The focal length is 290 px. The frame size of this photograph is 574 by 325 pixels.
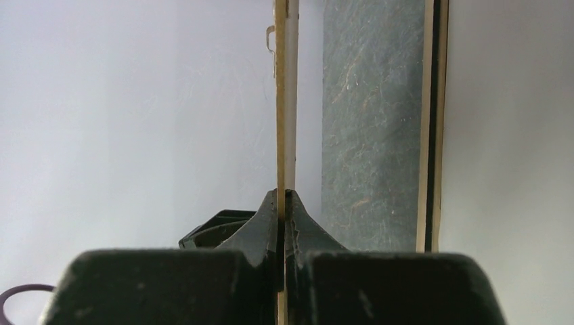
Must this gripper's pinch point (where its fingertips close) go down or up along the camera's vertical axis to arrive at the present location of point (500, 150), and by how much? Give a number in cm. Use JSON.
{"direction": "up", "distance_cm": 2.8}

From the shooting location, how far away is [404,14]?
0.39 m

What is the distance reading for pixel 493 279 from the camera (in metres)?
0.25

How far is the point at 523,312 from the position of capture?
0.737 feet

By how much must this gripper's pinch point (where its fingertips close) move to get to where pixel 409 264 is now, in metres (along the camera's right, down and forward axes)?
(0.015, -0.005, -0.117)

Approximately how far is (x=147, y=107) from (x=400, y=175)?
674 mm

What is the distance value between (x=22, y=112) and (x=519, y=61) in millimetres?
994

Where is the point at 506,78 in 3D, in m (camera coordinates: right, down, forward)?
(0.184, -0.070, 0.240)

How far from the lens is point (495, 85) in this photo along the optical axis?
9.88 inches

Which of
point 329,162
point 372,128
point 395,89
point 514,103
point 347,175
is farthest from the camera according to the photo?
point 329,162

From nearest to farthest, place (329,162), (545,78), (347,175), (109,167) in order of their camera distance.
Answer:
(545,78)
(347,175)
(329,162)
(109,167)

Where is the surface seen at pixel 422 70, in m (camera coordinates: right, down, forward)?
(0.166, -0.114, 0.355)

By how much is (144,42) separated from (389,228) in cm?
75.8

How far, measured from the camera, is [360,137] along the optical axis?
534 mm

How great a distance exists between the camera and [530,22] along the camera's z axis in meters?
0.22

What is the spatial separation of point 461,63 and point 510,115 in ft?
0.27

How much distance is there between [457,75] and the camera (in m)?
0.29

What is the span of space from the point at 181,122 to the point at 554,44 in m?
0.76

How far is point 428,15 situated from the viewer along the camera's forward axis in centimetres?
31.9

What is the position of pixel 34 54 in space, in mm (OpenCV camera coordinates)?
(-637, -276, 735)

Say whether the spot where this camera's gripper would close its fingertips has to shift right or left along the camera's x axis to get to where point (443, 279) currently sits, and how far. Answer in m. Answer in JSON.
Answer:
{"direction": "right", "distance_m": 0.019}

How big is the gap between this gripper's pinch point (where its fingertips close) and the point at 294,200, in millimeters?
25

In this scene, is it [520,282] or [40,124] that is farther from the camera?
[40,124]

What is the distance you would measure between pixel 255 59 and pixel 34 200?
690mm

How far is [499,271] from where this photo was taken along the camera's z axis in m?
0.24

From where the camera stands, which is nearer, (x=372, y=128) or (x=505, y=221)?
(x=505, y=221)

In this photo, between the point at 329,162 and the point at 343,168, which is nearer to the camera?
the point at 343,168
